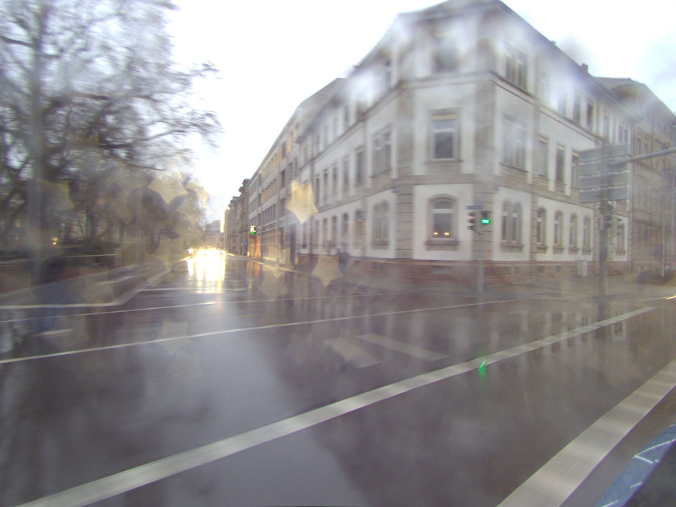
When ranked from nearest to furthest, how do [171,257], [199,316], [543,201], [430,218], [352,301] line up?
1. [199,316]
2. [430,218]
3. [543,201]
4. [352,301]
5. [171,257]

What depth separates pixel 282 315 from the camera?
929 cm

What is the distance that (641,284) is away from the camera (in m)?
21.1

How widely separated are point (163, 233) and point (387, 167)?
35.0 metres

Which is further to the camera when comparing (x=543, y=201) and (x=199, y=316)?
(x=543, y=201)

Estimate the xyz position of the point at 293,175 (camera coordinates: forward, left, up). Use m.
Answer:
(45.86, 5.02, 8.27)

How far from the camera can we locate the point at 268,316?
29.5 feet

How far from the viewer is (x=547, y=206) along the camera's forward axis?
23880 millimetres

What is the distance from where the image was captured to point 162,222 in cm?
5462

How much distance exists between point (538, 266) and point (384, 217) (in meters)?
8.29

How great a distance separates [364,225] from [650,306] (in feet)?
47.0

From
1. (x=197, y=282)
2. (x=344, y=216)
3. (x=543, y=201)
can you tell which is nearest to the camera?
(x=197, y=282)

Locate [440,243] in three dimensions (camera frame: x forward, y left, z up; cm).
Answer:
(1978, -474, 43)

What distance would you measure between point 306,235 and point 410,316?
69.9ft

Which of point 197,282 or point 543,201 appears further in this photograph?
point 543,201

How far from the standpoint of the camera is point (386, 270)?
72.0 ft

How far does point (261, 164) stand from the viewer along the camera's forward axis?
70.1 metres

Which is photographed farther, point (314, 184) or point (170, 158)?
point (314, 184)

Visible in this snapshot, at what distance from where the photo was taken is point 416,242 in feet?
65.8

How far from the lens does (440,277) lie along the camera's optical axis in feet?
64.7

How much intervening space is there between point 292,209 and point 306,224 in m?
6.56

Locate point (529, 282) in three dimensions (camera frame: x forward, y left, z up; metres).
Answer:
(20.24, -8.90, -1.31)

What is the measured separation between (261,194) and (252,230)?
8274 millimetres
